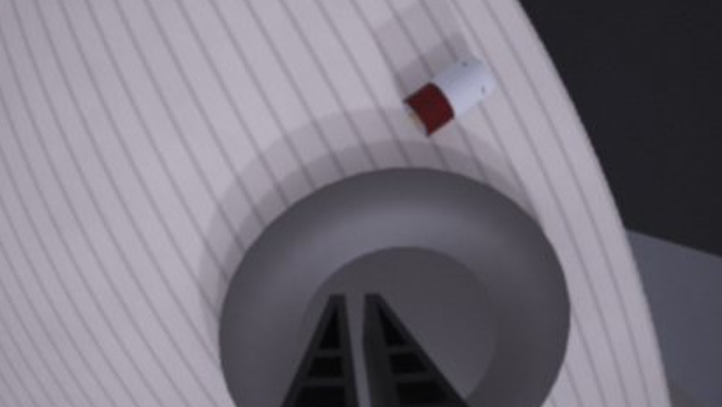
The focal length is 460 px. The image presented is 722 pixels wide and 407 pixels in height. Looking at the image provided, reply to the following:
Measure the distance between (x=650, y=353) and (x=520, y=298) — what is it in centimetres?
14.5

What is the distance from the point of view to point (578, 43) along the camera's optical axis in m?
0.745

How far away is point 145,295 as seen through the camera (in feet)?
0.911

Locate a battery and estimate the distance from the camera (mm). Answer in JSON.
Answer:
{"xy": [448, 96], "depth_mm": 248}

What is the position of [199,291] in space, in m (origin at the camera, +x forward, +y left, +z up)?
(0.279, 0.102, -0.058)

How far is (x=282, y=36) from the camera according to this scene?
0.866ft

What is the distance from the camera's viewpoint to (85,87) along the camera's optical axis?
0.850 feet

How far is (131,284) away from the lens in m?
0.276

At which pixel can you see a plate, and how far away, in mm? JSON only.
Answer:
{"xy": [430, 275], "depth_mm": 282}

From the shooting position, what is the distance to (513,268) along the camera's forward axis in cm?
27.8

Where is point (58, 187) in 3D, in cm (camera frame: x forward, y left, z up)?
(26.6, 20.5, 0.8)

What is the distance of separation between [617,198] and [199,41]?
921mm

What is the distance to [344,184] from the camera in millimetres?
259

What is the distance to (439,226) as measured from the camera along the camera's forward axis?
27.4 centimetres
